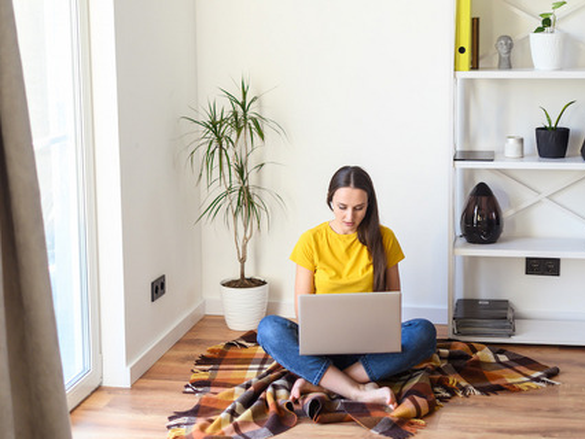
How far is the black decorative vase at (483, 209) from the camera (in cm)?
383.2
